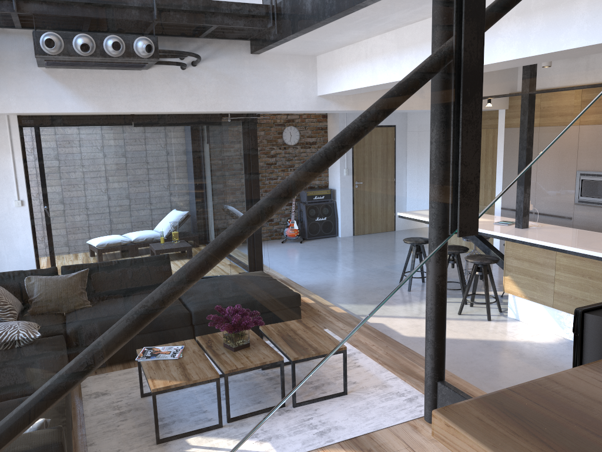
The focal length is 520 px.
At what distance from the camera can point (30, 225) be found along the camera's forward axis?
1.30ft

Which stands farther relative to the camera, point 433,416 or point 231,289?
point 433,416

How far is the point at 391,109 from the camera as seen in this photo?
52cm

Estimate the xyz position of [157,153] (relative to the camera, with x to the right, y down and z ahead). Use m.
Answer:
(-0.12, -0.07, 0.43)

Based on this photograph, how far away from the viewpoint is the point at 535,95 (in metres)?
0.59

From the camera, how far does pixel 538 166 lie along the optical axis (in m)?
7.03

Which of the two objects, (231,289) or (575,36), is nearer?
(231,289)

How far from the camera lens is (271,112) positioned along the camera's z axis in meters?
0.46

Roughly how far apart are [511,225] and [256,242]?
588cm

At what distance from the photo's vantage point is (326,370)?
3.96 meters

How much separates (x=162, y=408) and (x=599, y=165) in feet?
22.7

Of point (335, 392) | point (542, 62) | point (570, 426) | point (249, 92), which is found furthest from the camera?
point (335, 392)

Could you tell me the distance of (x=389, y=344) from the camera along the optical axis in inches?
184

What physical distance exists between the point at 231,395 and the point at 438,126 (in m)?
0.34

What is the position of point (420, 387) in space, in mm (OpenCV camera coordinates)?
(836, 1076, 3659)

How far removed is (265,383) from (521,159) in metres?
0.38

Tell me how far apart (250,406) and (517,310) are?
551 cm

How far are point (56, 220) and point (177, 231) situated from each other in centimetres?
9

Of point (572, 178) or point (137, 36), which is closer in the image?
point (137, 36)

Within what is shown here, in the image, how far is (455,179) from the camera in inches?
22.2

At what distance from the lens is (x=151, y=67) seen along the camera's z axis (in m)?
0.42

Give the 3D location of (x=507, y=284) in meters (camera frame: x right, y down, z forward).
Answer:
(2.15, 0.53, 5.43)

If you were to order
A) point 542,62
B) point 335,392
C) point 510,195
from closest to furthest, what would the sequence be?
1. point 542,62
2. point 335,392
3. point 510,195
